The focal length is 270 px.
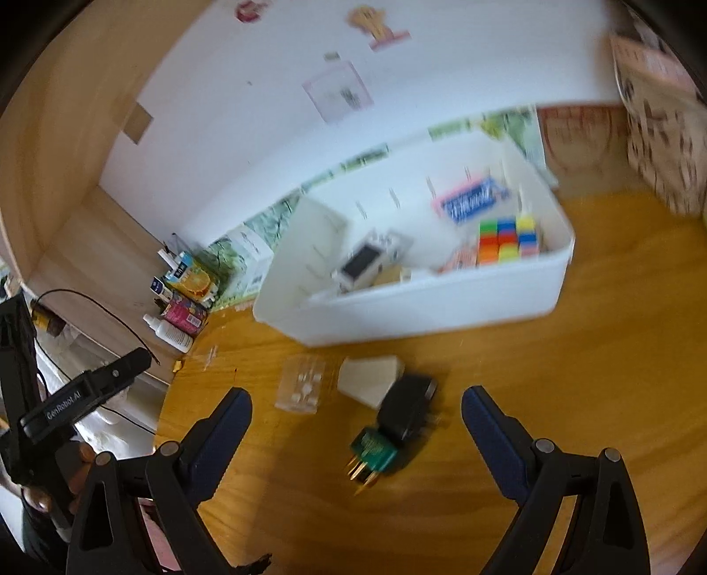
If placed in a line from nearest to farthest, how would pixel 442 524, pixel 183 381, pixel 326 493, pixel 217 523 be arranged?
pixel 442 524 → pixel 326 493 → pixel 217 523 → pixel 183 381

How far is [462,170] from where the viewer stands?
318 millimetres

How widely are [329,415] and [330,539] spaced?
0.428 ft

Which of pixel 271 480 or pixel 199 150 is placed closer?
pixel 271 480

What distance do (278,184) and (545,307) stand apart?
15.72 inches

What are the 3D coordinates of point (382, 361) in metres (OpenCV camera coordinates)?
(0.022, 0.043, 0.241)

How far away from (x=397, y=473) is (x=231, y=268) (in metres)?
0.557

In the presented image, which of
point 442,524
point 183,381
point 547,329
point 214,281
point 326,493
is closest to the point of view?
point 442,524

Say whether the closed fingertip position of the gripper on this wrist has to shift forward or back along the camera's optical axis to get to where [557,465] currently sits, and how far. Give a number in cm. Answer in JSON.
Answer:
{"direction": "back", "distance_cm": 7.6}

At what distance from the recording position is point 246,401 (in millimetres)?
97

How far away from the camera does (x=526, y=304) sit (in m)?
0.195

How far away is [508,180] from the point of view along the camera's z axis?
0.961 ft

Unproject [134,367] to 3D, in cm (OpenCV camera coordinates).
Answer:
(-16.3, 4.0, 14.7)

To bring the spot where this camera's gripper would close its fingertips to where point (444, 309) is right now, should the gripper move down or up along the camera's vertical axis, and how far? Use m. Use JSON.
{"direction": "up", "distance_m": 0.039}

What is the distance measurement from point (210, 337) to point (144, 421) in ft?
1.018

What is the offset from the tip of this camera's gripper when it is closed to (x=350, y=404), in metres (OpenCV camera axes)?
(-0.008, 0.054, 0.132)

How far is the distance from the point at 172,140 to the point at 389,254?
0.409 metres

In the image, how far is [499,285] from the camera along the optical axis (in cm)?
17.7

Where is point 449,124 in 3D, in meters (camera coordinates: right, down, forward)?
(0.116, -0.237, 0.271)

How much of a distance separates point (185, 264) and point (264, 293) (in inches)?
13.18

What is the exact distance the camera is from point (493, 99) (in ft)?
0.740

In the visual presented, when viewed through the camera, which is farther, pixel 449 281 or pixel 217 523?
pixel 217 523

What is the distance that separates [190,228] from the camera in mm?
482

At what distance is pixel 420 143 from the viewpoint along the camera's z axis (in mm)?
301

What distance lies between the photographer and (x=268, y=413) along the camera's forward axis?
0.309 m

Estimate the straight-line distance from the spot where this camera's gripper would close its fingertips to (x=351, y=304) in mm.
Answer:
106
